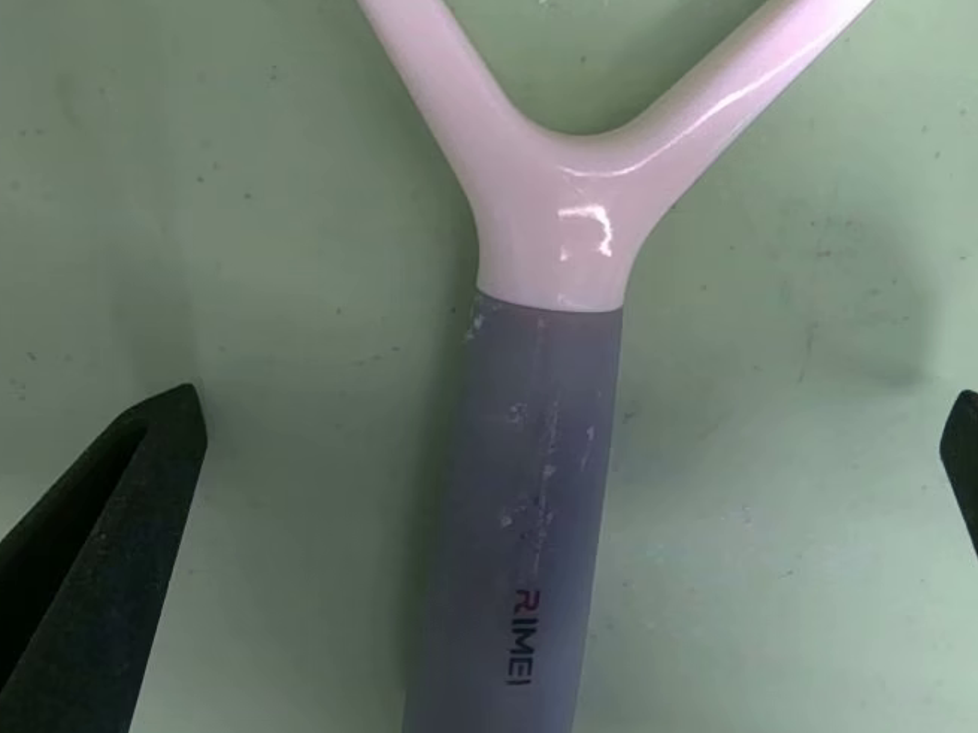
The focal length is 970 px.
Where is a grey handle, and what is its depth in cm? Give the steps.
Position in the image: (515, 547)
Edges: (431, 575), (589, 601)
Apparent size = sqrt((589 - 431)^2 + (601 - 575)^2) = 160 px
True size ≈ 1.9 cm
Distance from the camera = focal length * true size / apparent size = 970 * 1.9 / 160 = 11.5 cm
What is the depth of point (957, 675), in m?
0.149
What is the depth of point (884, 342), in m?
0.124
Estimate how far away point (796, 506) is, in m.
0.133
